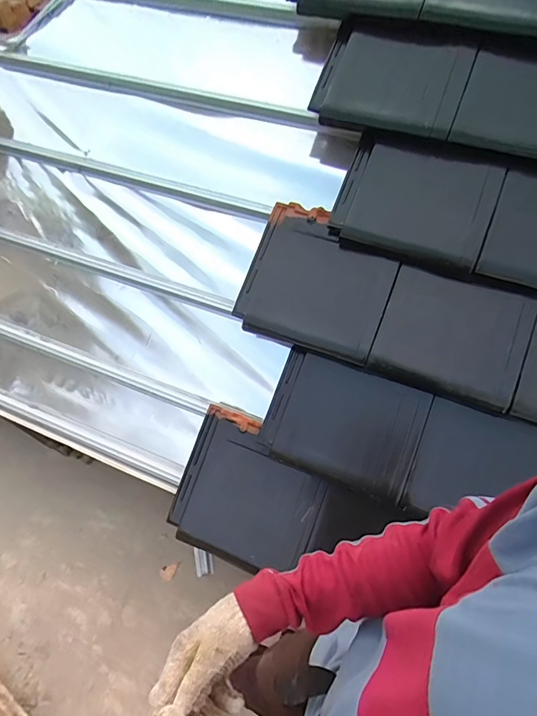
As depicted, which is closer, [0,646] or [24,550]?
[0,646]

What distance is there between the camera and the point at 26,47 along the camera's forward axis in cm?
142.1

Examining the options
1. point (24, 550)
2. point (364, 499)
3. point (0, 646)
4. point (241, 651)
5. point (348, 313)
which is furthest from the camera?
point (24, 550)

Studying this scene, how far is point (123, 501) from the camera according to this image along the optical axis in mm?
1453

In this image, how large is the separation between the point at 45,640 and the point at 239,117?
1618mm

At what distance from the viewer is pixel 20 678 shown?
1131 mm

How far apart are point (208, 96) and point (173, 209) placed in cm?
33.7

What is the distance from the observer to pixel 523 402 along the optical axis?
904 millimetres

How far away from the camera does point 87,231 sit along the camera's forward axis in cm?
129.7

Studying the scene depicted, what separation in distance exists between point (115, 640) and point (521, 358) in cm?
132.1

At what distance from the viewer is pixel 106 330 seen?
1.32 meters

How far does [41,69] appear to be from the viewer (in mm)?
1359

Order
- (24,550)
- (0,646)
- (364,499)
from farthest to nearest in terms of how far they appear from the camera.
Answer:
(24,550)
(0,646)
(364,499)

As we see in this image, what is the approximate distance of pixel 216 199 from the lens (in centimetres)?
119.9

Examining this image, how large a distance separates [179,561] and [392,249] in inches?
45.34

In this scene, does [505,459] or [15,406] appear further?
[15,406]

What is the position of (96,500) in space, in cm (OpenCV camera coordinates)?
(-60.1, 49.9, 144.9)

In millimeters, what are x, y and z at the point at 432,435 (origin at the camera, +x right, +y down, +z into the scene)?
(460, 218, 1162)

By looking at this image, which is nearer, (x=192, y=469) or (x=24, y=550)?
(x=192, y=469)

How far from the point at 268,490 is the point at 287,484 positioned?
0.05 metres

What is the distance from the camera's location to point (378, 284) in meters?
1.04

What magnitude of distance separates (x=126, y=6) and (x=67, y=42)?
0.870 ft

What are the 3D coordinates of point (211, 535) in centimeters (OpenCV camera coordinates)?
(-14.6, 45.1, 105.4)
